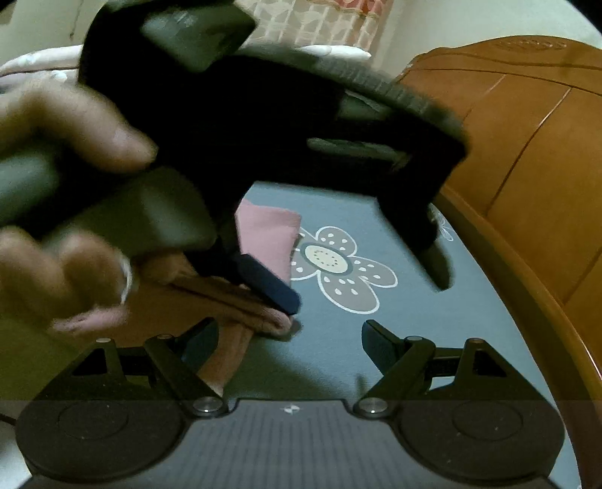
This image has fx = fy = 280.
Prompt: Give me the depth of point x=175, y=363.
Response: 70 mm

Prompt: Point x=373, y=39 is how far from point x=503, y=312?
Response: 2146 mm

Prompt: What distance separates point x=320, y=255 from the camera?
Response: 282 mm

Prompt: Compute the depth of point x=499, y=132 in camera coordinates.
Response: 439 mm

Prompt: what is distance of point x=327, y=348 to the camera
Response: 190 mm

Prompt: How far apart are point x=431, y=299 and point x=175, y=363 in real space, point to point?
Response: 286 mm

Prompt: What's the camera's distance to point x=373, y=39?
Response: 1571 mm

